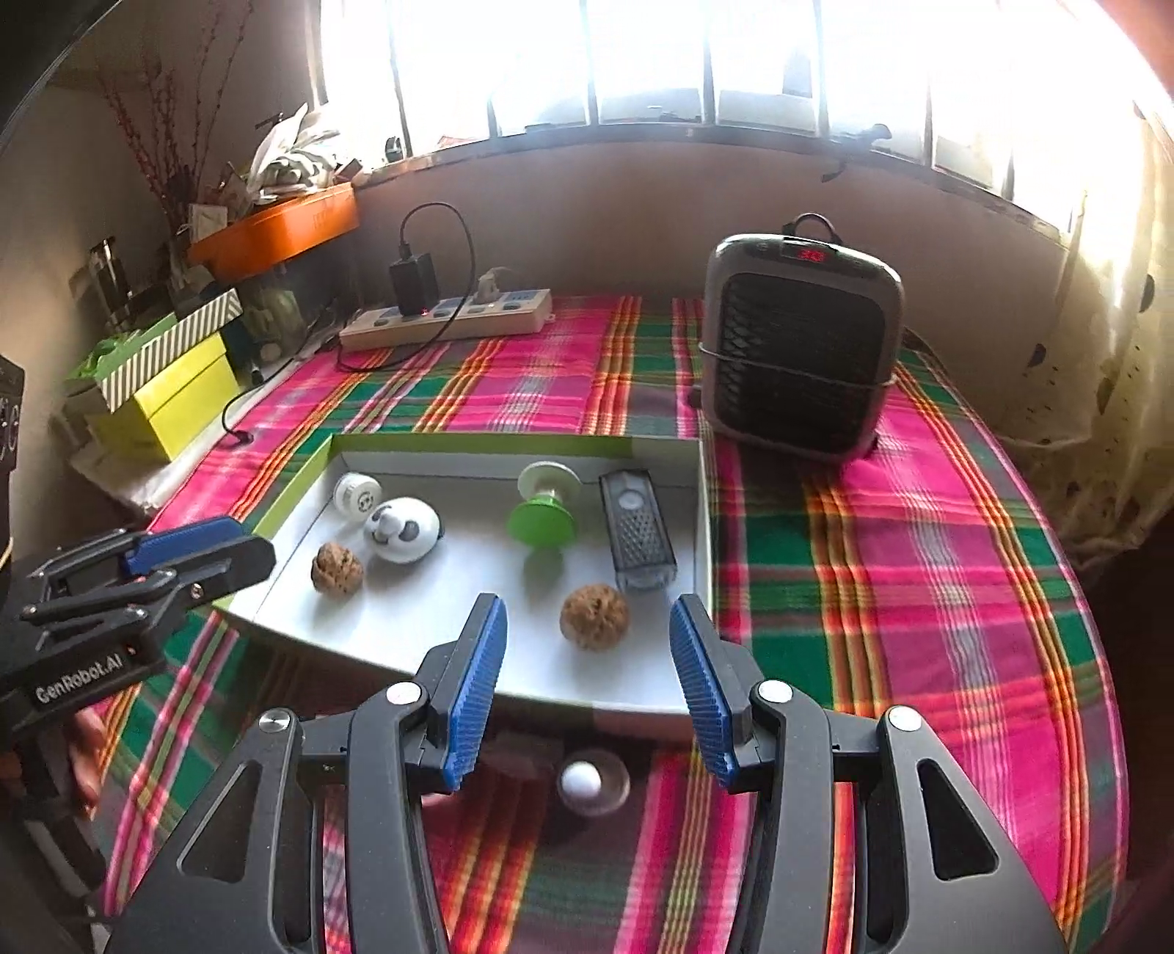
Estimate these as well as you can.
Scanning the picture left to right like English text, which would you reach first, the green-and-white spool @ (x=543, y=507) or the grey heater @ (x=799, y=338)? The green-and-white spool
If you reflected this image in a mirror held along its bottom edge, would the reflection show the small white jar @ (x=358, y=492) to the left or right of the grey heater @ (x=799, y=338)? Left
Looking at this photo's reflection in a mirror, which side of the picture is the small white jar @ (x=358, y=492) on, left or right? Right
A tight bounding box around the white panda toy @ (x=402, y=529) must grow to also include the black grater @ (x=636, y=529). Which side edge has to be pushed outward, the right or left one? Right
